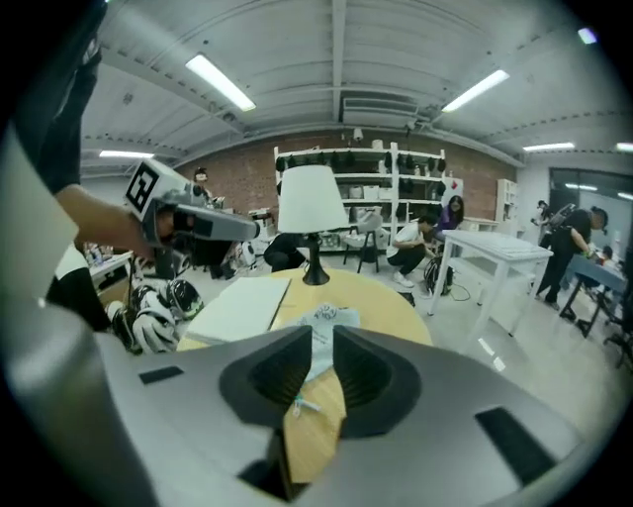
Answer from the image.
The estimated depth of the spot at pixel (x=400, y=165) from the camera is 2.173 meters.
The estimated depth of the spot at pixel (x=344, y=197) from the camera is 2.464 meters.
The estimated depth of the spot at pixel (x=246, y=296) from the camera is 0.424 meters.
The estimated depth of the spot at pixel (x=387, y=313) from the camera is 0.351 meters.
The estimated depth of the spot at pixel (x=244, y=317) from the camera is 0.339 meters.
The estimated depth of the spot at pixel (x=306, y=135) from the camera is 2.675 meters.
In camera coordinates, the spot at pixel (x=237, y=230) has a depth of 0.168 meters.
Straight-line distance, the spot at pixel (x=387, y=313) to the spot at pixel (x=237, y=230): 0.377 meters.
